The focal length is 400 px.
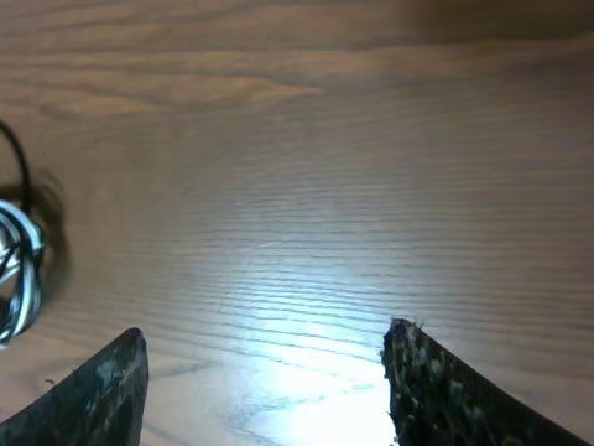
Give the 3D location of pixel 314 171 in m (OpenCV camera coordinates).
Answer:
(0.010, -0.031, 0.242)

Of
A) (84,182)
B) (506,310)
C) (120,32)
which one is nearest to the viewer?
(506,310)

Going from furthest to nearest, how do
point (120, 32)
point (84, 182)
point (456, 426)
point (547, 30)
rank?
point (84, 182), point (120, 32), point (547, 30), point (456, 426)

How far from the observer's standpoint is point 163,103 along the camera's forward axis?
25.5 centimetres

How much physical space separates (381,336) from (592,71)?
173 millimetres

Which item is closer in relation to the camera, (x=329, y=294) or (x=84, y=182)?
(x=329, y=294)

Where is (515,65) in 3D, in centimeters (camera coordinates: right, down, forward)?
(10.9, -7.9, 21.2)

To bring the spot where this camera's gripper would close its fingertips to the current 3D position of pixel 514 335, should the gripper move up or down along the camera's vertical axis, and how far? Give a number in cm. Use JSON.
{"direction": "down", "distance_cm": 2.7}

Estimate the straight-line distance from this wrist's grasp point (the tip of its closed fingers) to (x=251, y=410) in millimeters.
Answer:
211

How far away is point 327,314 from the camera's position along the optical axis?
255 millimetres

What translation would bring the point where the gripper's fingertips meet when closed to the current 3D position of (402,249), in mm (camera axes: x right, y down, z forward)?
(70, -19, 145)

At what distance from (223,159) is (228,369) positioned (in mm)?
146

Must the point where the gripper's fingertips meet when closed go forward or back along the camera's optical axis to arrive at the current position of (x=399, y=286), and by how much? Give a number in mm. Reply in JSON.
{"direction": "forward", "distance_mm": 149}

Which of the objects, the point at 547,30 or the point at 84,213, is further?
the point at 84,213

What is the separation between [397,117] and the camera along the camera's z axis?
0.23 meters

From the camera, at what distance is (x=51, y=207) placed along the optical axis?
0.947ft

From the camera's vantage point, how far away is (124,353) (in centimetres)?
8.7

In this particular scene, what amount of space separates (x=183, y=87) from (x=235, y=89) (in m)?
0.04

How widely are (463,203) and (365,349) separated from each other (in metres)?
0.10

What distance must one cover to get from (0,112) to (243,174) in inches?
8.00

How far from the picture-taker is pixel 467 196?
227mm

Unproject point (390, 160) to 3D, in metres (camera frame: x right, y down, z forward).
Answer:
(0.052, -0.035, 0.232)

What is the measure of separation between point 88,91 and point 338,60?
17.2 centimetres

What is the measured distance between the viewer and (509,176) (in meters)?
0.22

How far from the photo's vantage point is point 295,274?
0.26 m

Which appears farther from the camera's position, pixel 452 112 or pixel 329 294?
pixel 329 294

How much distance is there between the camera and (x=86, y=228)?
0.28m
